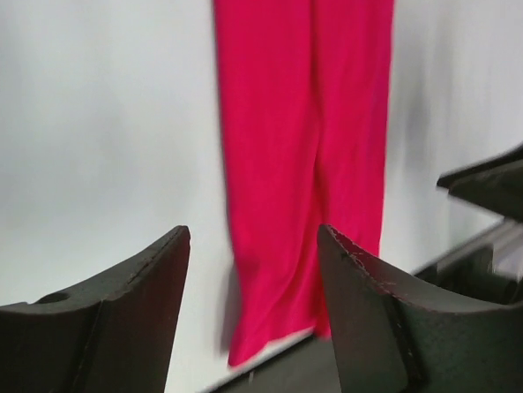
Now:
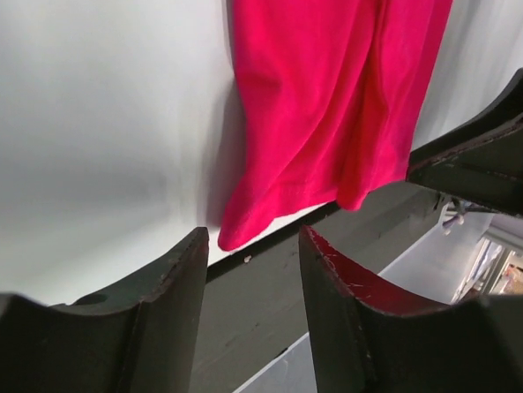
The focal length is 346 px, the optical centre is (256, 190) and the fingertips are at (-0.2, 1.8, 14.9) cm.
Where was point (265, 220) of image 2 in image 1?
[261, 342]
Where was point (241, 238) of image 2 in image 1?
[243, 356]
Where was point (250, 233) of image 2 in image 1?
[250, 352]
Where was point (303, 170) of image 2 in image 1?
[285, 309]
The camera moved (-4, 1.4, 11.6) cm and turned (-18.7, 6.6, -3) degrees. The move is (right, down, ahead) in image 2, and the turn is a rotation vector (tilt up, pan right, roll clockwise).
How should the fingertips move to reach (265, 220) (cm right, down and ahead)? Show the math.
In image 1: (261, 342)
Lens distortion: small
Corrected for the turn = (261, 342) rotated by (18.7, -6.6, 3) degrees = (217, 220)
Parallax in x = 217 - 265 = -48 px
Pixels from centre = 217 - 256 = -39 px
Depth = (focal length * move right - pixels from centre * move ahead) / parallax = (346 * (-4) - (-39) * 11.6) / (-48) = (-1384 - (-452.4)) / (-48) = -931.6 / (-48) = 19.4 cm
Right of the camera = (x - centre x) * depth / focal length = (265 - 256) * 19.4 / 346 = 0.5 cm
Down from the camera = (y - centre y) * depth / focal length = (220 - 190) * 19.4 / 346 = 1.7 cm
From the fingertips = (right, down, depth) - fingertips = (0.5, 1.7, 19.4) - (-0.2, 1.8, 14.9) = (0.7, -0.1, 4.5) cm
Between the fingers? no
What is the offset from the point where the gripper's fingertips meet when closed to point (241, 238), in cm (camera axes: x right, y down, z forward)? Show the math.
In image 1: (243, 356)
Lens distortion: small
Corrected for the turn = (243, 356) rotated by (18.7, -6.6, 3) degrees = (200, 231)
Parallax in x = 200 - 241 = -41 px
Pixels from centre = 200 - 256 = -56 px
Depth = (focal length * move right - pixels from centre * move ahead) / parallax = (346 * (-4) - (-56) * 11.6) / (-41) = (-1384 - (-649.6)) / (-41) = -734.4 / (-41) = 17.9 cm
Right of the camera = (x - centre x) * depth / focal length = (241 - 256) * 17.9 / 346 = -0.8 cm
Down from the camera = (y - centre y) * depth / focal length = (238 - 190) * 17.9 / 346 = 2.5 cm
From the fingertips = (right, down, depth) - fingertips = (-0.8, 2.5, 17.9) - (-0.2, 1.8, 14.9) = (-0.6, 0.7, 3.0) cm
Between the fingers? no
